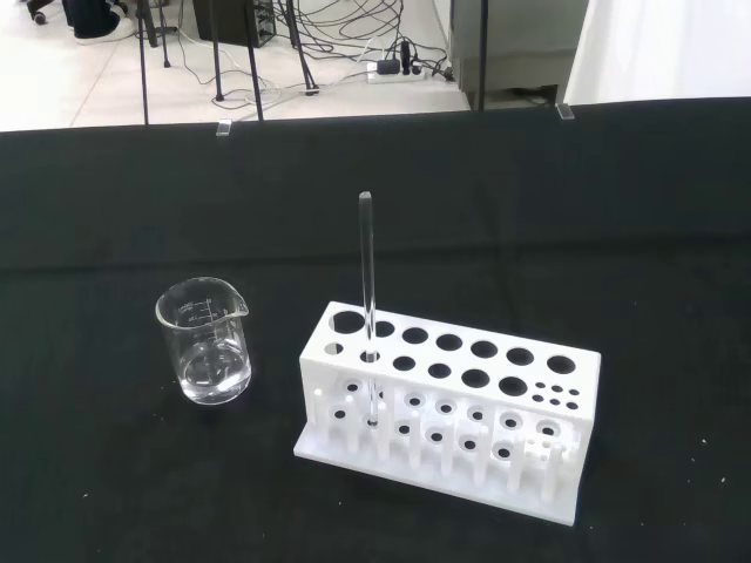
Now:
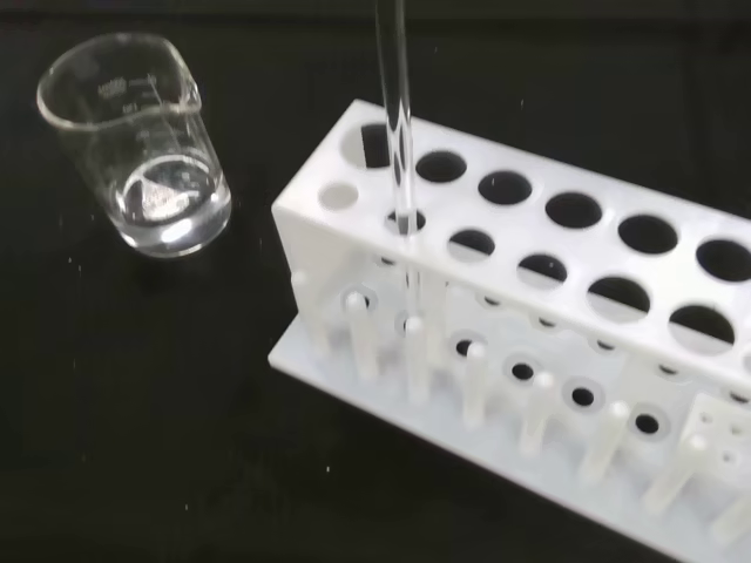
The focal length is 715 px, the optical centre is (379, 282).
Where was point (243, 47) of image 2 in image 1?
[235, 278]
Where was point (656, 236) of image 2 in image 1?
[488, 350]
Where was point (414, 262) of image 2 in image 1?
[377, 375]
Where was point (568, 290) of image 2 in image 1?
[452, 377]
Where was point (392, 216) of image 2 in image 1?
[363, 354]
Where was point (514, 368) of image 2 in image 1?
[432, 436]
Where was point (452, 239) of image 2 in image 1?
[394, 362]
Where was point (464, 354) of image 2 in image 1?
[404, 432]
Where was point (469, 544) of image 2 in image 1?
[423, 526]
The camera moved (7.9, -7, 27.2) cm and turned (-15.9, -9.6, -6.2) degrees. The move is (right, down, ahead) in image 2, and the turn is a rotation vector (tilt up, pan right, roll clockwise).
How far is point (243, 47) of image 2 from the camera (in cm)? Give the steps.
Match in image 1: (235, 278)
Lens distortion: small
Without the rotation = (235, 278) rotated by (15.9, 9.6, 6.2) degrees = (366, 66)
Disparity in x = 366 − 243 = 123 px
Pixels from centre = 366 − 379 = -13 px
Depth = (focal length × move right − pixels from centre × move ahead) ÷ disparity = (715 × 7.9 − (-13) × 27.2) ÷ 123 = (5648.5 − (-353.6)) ÷ 123 = 6002.1 ÷ 123 = 48.8 cm
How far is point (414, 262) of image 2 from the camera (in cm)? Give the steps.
Match in image 1: (377, 375)
Lens distortion: small
Without the rotation = (377, 375) rotated by (15.9, 9.6, 6.2) degrees = (499, 181)
Disparity in x = 499 − 414 = 85 px
Pixels from centre = 499 − 379 = 120 px
Depth = (focal length × move right − pixels from centre × move ahead) ÷ disparity = (715 × 7.9 − 120 × 27.2) ÷ 85 = (5648.5 − 3264) ÷ 85 = 2384.5 ÷ 85 = 28.1 cm
